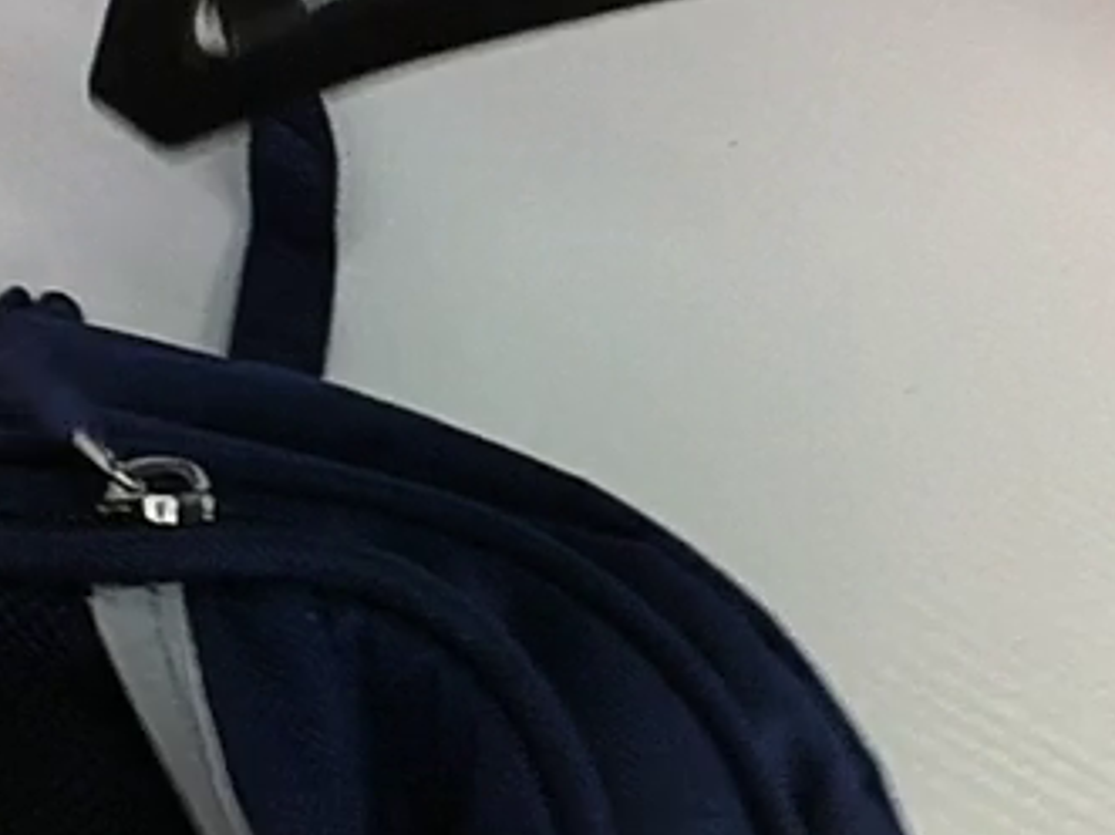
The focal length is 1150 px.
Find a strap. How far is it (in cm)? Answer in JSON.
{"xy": [284, 301], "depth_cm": 27.2}
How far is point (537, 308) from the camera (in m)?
0.279
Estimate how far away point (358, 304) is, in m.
0.278
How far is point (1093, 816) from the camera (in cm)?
22.9
